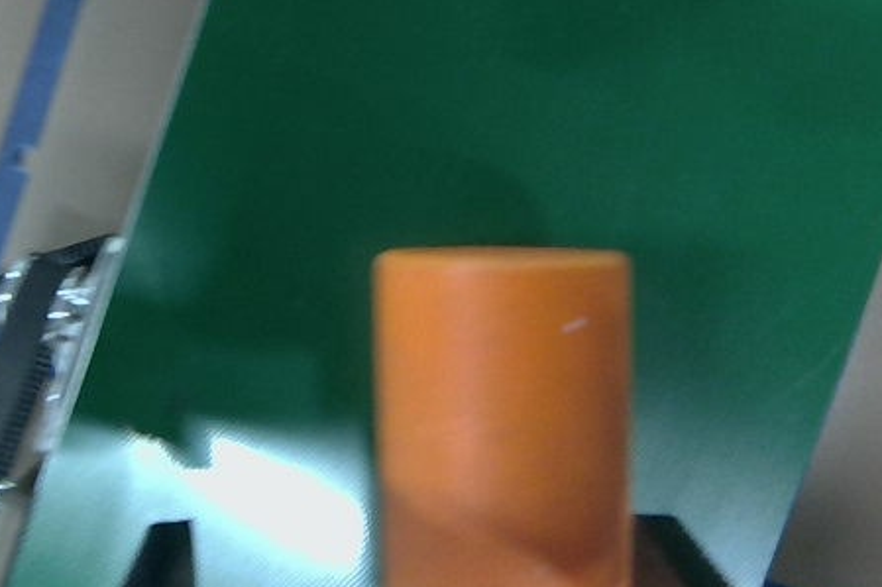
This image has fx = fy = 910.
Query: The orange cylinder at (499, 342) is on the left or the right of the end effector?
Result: right
